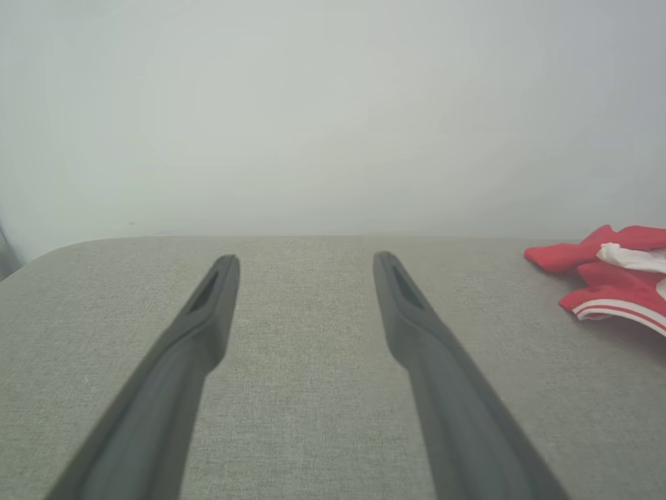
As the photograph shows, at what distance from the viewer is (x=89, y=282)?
1.173ft

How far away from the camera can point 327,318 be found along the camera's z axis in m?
0.312

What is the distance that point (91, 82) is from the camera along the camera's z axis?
20.42 inches

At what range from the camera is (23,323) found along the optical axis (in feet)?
0.985

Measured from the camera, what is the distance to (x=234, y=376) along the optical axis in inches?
10.01

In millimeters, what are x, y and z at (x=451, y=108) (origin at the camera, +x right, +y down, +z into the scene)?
(200, -240, 574)

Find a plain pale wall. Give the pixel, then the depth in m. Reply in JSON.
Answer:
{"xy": [323, 104], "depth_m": 0.558}

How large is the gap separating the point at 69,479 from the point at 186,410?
0.070 feet

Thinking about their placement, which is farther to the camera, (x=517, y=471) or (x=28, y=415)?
(x=28, y=415)

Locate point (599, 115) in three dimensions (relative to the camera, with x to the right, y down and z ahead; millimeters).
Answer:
(474, -239, 596)

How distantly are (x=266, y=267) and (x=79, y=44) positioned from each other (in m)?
0.477

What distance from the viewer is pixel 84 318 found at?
0.305 meters

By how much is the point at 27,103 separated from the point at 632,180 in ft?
3.661

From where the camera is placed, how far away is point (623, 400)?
250 mm

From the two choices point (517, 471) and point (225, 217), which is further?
point (225, 217)

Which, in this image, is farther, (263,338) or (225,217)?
(225,217)

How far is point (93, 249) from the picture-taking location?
43.2 cm

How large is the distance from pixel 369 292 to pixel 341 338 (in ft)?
0.241
